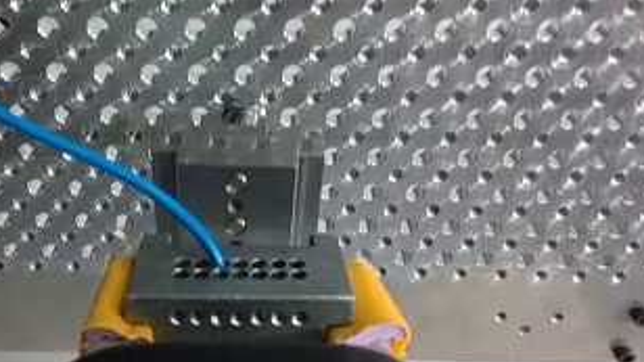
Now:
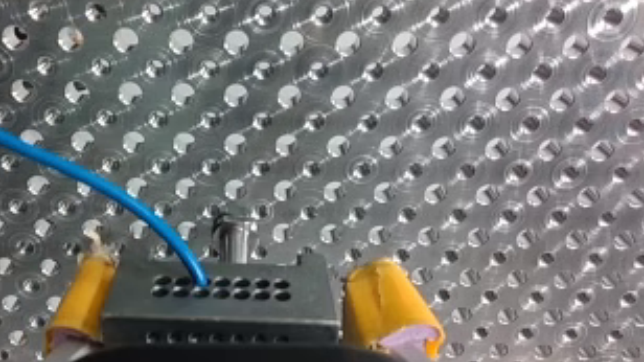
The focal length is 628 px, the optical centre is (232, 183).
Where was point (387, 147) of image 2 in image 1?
[392, 30]
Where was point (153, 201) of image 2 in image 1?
[166, 90]
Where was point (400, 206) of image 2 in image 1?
[403, 89]
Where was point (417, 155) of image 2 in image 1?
[420, 38]
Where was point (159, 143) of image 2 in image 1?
[171, 28]
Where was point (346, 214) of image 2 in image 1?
[350, 98]
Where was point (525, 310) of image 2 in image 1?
[519, 189]
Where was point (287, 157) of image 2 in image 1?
[295, 42]
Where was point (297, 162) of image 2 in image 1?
[305, 46]
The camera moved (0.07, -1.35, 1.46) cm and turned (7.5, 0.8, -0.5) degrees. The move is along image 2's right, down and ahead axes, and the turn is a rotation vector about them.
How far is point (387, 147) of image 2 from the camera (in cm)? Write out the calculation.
Same point in image 1: (392, 30)
Lens distortion: small
Corrected for the turn = (392, 30) rotated by (-7.5, -0.8, 0.5) degrees = (380, 117)
Shift in y = 117 - 147 = -30 px
Pixels from centre = 117 - 183 = -66 px
Depth = (focal length · move down - pixels from centre · move ahead) / shift = (628 · (-1.35) - (-66) · 1.46) / (-30) = (-847.8 - (-96.36)) / (-30) = -751.44 / (-30) = 25.0 cm
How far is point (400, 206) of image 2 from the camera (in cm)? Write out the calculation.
Same point in image 1: (403, 89)
Lens distortion: small
Corrected for the turn = (403, 89) rotated by (-7.5, -0.8, 0.5) degrees = (392, 174)
Shift in y = 174 - 206 = -32 px
Pixels from centre = 174 - 183 = -9 px
Depth = (focal length · move down - pixels from centre · move ahead) / shift = (628 · (-1.35) - (-9) · 1.46) / (-32) = (-847.8 - (-13.14)) / (-32) = -834.66 / (-32) = 26.1 cm
